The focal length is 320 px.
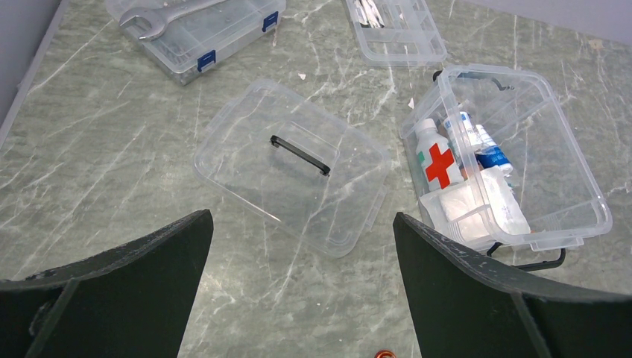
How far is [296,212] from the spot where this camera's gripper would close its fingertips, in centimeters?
24.7

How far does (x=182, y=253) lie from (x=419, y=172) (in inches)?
15.66

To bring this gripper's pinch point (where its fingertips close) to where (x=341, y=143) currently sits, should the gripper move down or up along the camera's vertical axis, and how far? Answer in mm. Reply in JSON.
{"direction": "up", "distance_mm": 70}

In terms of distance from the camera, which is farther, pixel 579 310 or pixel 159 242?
pixel 159 242

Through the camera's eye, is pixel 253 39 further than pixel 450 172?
Yes

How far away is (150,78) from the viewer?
41.6 cm

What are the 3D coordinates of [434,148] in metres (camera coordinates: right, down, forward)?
(0.153, -0.042, 0.413)

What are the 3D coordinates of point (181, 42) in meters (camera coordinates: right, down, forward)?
(-0.167, -0.174, 0.400)

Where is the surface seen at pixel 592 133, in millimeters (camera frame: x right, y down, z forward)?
(514, -88, 590)

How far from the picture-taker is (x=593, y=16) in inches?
26.85

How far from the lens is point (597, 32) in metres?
0.72

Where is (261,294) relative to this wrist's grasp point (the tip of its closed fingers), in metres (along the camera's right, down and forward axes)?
(-0.053, 0.106, 0.200)

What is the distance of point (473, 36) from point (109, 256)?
705 millimetres

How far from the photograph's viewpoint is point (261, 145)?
417 millimetres

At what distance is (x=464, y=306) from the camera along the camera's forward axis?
3.18 inches

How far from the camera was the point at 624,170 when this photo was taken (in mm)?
573

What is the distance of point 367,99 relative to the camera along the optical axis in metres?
0.49

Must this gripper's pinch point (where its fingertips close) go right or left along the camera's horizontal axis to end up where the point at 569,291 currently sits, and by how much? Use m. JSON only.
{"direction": "right", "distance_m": 0.056}

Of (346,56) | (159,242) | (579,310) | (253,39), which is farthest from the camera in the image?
(346,56)

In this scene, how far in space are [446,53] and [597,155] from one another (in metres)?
0.33

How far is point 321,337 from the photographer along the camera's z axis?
348 millimetres

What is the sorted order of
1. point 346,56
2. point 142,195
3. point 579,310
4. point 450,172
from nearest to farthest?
point 579,310 < point 142,195 < point 450,172 < point 346,56

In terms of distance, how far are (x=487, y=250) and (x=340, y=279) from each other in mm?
215

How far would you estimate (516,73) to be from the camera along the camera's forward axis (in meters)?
0.41

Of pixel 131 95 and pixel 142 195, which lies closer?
pixel 142 195

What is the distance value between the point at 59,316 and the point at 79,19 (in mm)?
508

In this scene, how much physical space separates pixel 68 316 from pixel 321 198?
0.35 meters
